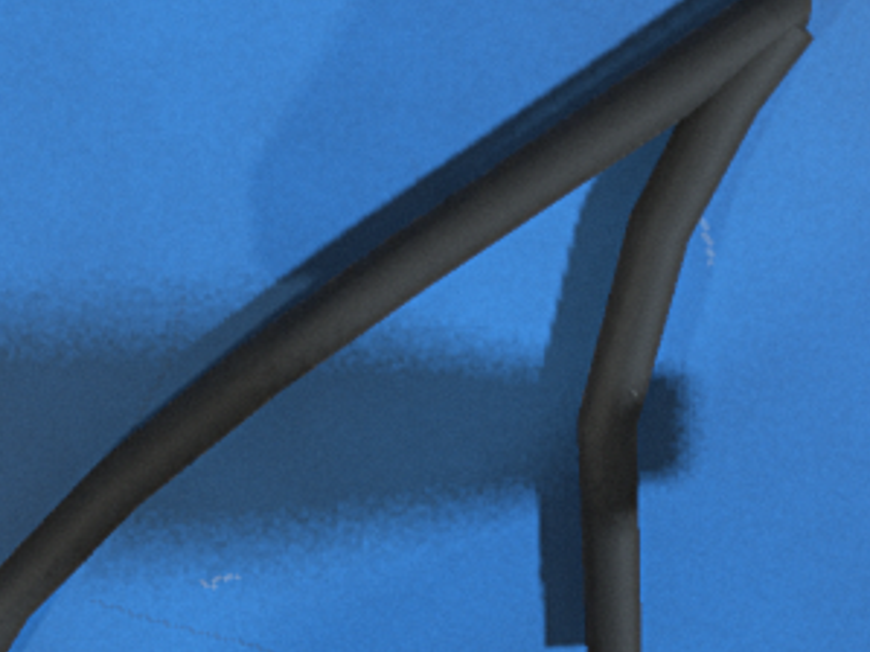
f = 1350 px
Operator: Along the gripper's pointing direction, would the surface at (286, 426) lie beyond a 1 cm advance?
Robot: Yes
Operator: Quick one: lateral offset from the jaws to the surface at (286, 426)?
Robot: Left: 1.7 cm
